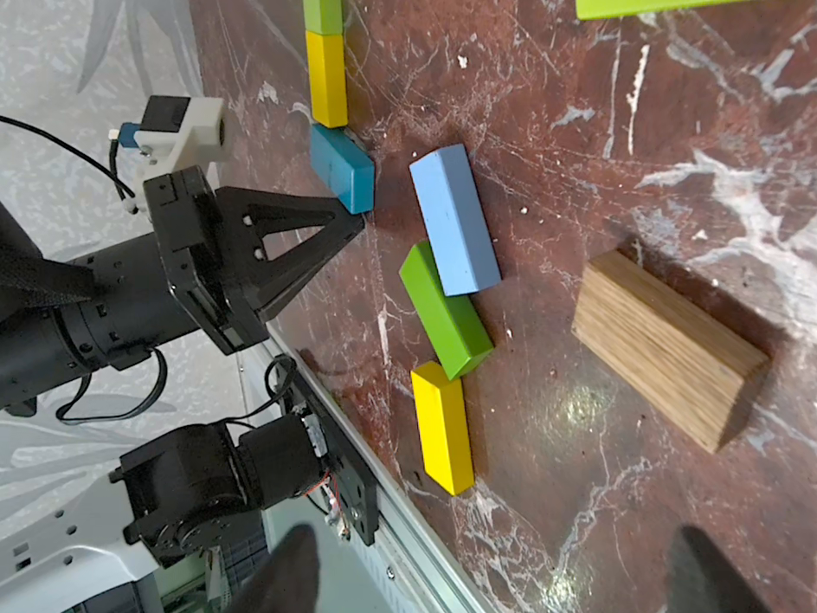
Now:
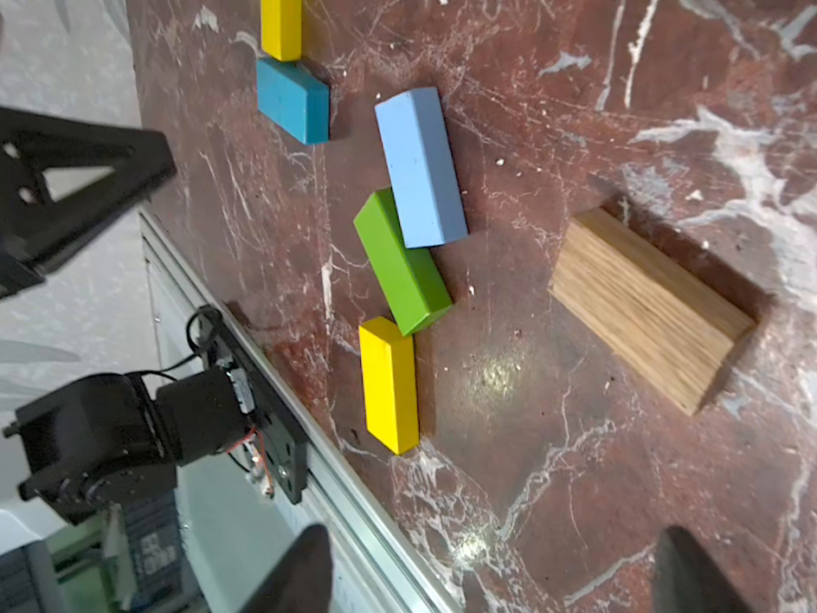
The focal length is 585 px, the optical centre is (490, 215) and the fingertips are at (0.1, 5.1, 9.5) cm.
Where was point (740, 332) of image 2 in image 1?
[752, 368]
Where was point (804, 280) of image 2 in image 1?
[810, 315]
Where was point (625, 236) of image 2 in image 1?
[639, 278]
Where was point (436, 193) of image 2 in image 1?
[468, 243]
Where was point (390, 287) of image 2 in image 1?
[435, 333]
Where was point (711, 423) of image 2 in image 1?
[740, 460]
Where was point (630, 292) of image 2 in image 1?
[645, 332]
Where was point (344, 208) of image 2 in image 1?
[392, 259]
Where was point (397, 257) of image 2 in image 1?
[439, 305]
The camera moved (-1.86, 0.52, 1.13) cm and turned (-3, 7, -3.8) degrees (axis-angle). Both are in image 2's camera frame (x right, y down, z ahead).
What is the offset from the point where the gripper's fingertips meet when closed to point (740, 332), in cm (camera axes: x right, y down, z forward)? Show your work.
In image 1: (752, 368)
Lens distortion: small
Corrected for the turn = (752, 368) rotated by (3, -7, 3.8) degrees = (659, 343)
Shift in x = 659 - 740 = -81 px
Pixels from centre = 659 - 490 = 169 px
Depth = (focal length * move right - pixels from centre * move ahead) / shift = (585 * (-1.86) - 169 * 1.13) / (-81) = (-1088.1 - 190.97) / (-81) = -1279.07 / (-81) = 15.8 cm
Right of the camera ≈ 6.8 cm
Down from the camera ≈ 2.9 cm
From the fingertips = (right, down, depth) - fingertips = (6.8, 2.9, 15.8) - (0.1, 5.1, 9.5) = (6.7, -2.2, 6.3) cm
If I closed now, would that point be between the fingertips? no
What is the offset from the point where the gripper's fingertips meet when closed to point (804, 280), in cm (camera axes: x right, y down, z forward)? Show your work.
In image 1: (810, 315)
Lens distortion: small
Corrected for the turn = (810, 315) rotated by (3, -7, 3.8) degrees = (715, 296)
Shift in x = 715 - 804 = -89 px
Pixels from centre = 715 - 490 = 225 px
Depth = (focal length * move right - pixels from centre * move ahead) / shift = (585 * (-1.86) - 225 * 1.13) / (-89) = (-1088.1 - 254.25) / (-89) = -1342.35 / (-89) = 15.1 cm
Right of the camera = (x - centre x) * depth / focal length = (804 - 490) * 15.1 / 585 = 8.1 cm
Down from the camera = (y - centre y) * depth / focal length = (280 - 215) * 15.1 / 585 = 1.7 cm
From the fingertips = (right, down, depth) - fingertips = (8.1, 1.7, 15.1) - (0.1, 5.1, 9.5) = (8.0, -3.4, 5.6) cm
If I closed now, would that point be between the fingertips? no
